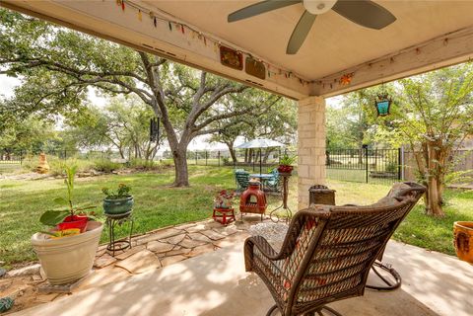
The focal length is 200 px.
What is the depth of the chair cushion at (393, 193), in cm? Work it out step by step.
Edge pixels: (372, 204), (409, 186)
Real span ≈ 34.9 cm
Apparent span = √((409 − 372)² + (204 − 186)²) = 41 px
Depth = focal length × real span ÷ apparent span = 200 × 34.9 ÷ 41 = 170.2 cm
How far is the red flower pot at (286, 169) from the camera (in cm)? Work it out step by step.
Edge pixels: (277, 168), (293, 169)
Real span ≈ 28.2 cm
Apparent span = √((293 − 277)² + (169 − 168)²) = 16 px
Depth = focal length × real span ÷ apparent span = 200 × 28.2 ÷ 16 = 352.5 cm
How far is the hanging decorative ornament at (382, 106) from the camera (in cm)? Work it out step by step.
Edge pixels: (383, 93), (383, 116)
Real span ≈ 37.0 cm
Apparent span = 116 − 93 = 23 px
Depth = focal length × real span ÷ apparent span = 200 × 37.0 ÷ 23 = 321.7 cm
